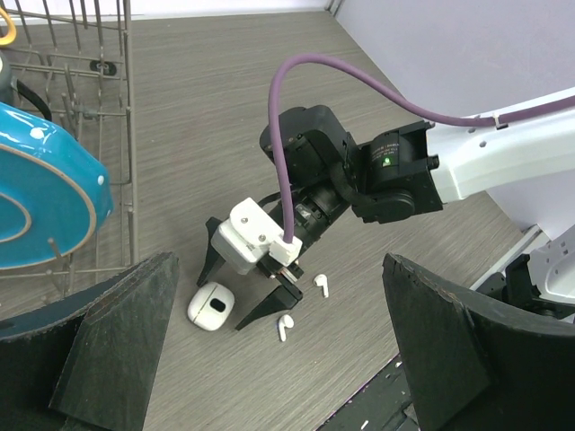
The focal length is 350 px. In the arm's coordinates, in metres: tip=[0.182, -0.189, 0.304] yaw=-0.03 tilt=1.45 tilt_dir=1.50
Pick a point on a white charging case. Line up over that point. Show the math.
White charging case: pixel (210, 307)
Going straight down, the gripper lands at: (193, 370)
Gap right in the image ≈ 0.007 m
Gap up in the image ≈ 0.063 m
Image right, in the arm's axes = (cos(yaw), sin(yaw)) = (cos(-0.03), sin(-0.03)) = (1.000, -0.030)
Image up, in the arm's axes = (-sin(yaw), cos(yaw)) = (0.030, 1.000)
Move = gap right × image right + gap up × image up = 0.007 × (1.000, -0.030) + 0.063 × (0.030, 1.000) = (0.009, 0.063) m
New position = tip + move = (0.182, -0.189) + (0.009, 0.063) = (0.191, -0.126) m
Distance to move = √(0.009² + 0.063²) = 0.064 m
Lined up before moving (within 0.02 m)? 0.064 ≥ 0.02, so no
